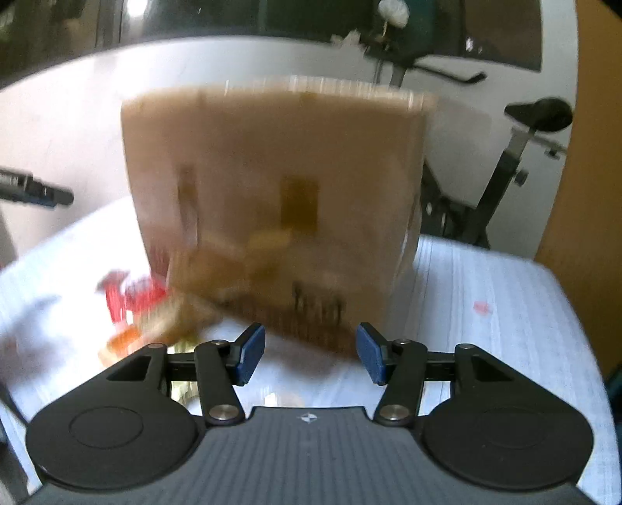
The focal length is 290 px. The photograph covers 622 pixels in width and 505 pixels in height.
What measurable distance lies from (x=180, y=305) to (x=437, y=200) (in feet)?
2.829

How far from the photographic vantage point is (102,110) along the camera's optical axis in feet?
2.666

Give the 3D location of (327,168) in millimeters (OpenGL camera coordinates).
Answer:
(12, 56, -172)

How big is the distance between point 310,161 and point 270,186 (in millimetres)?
37

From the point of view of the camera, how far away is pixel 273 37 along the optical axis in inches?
40.54

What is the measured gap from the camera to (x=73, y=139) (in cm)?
79.1

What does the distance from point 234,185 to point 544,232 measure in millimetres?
558

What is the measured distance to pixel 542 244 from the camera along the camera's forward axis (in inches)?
16.97

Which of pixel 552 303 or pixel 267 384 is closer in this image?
pixel 267 384

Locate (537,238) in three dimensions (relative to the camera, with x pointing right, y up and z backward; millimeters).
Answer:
(853, 76, -830)

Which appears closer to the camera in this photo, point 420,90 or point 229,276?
point 229,276

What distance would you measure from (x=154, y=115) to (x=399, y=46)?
124.0 cm

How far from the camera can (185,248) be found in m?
0.272

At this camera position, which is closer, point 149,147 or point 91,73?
point 149,147

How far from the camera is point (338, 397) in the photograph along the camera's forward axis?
0.713 feet

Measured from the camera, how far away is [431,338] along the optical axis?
27.0 centimetres

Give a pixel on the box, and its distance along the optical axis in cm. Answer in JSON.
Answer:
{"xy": [280, 202], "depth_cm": 19.9}

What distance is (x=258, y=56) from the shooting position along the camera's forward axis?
1.027m
